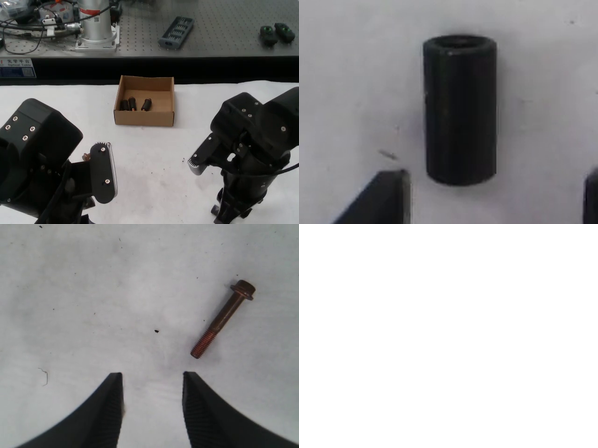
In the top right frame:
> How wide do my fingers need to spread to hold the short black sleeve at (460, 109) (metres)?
Roughly 0.018 meters.
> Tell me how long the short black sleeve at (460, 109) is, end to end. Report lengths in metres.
Roughly 0.038 meters.
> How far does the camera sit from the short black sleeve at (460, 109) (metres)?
Roughly 0.144 meters.
